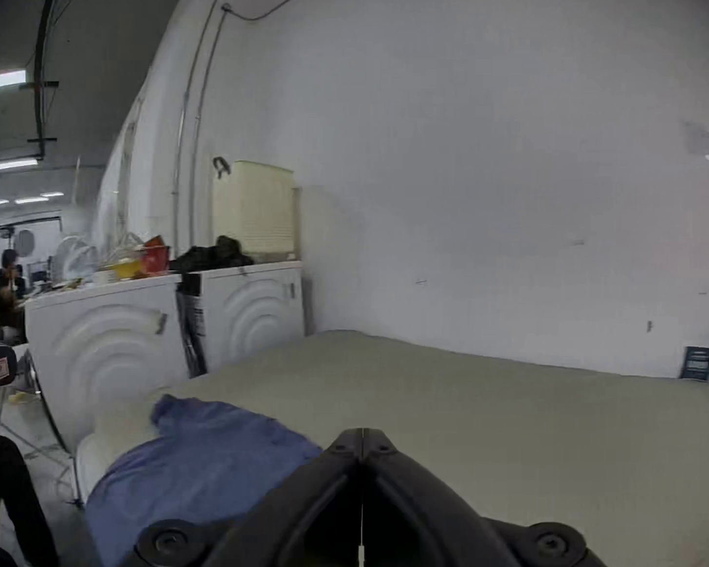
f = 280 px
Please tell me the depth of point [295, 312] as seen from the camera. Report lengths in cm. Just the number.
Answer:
134.6
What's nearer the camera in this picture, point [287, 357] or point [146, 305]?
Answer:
point [146, 305]
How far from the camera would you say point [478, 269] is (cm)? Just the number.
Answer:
101.5
